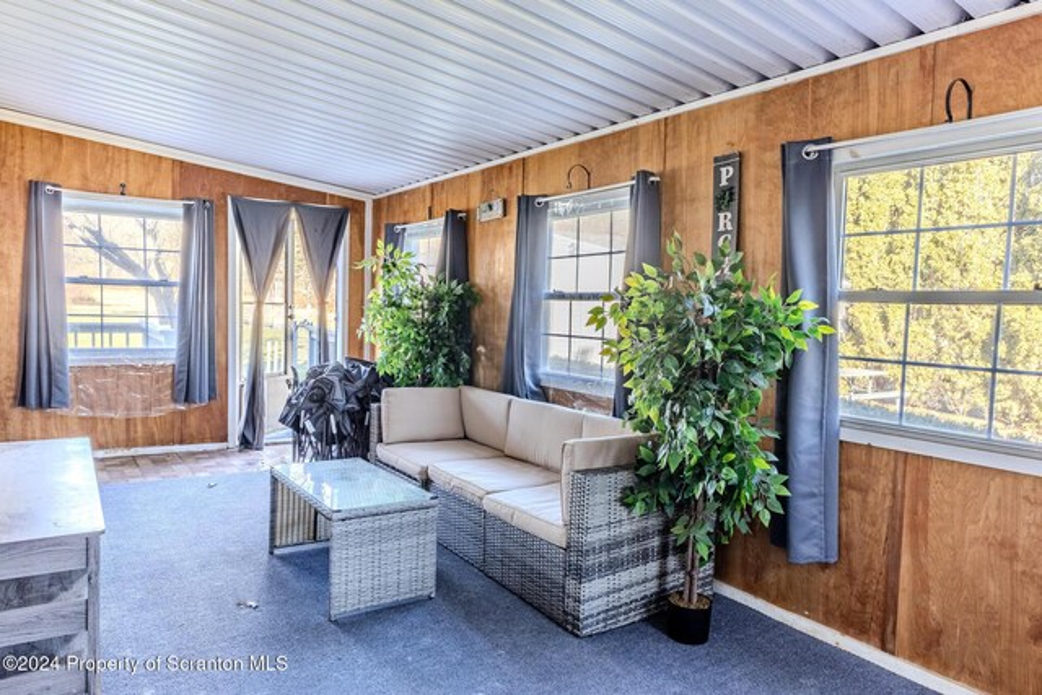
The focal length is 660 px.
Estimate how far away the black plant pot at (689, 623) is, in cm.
276.0
